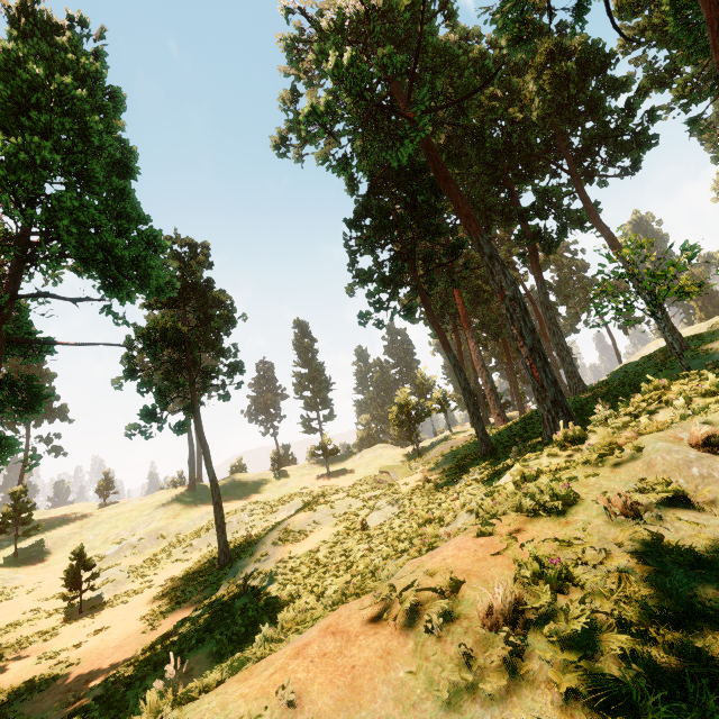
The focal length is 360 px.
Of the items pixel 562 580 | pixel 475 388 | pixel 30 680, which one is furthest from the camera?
pixel 475 388

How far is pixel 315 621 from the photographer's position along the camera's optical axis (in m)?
6.67

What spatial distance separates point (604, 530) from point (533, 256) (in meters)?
30.2

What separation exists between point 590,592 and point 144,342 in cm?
2509

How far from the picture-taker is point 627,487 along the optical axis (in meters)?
3.75

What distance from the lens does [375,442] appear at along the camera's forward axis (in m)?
69.6

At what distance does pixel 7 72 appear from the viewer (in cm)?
1338

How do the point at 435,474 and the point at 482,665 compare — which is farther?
the point at 435,474

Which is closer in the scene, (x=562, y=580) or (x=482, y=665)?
(x=482, y=665)

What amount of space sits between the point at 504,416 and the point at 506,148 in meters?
20.8

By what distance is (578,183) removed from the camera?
26109 mm

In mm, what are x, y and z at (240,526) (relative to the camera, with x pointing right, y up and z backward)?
(-10071, -14176, -30547)

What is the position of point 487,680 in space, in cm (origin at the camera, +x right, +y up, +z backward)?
(78, -197, -221)

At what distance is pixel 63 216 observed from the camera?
1311 cm

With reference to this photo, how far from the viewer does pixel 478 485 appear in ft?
45.6

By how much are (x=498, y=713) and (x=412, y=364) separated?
71873mm

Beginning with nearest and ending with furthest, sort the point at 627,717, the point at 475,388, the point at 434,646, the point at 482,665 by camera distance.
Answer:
1. the point at 627,717
2. the point at 482,665
3. the point at 434,646
4. the point at 475,388

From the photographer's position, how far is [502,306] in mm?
17266

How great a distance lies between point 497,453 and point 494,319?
2630 cm

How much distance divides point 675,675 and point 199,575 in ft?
83.2

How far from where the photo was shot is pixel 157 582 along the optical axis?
23359 mm

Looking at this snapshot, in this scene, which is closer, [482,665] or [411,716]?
[411,716]

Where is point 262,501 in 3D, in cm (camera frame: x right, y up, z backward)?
(-950, -1390, -3516)
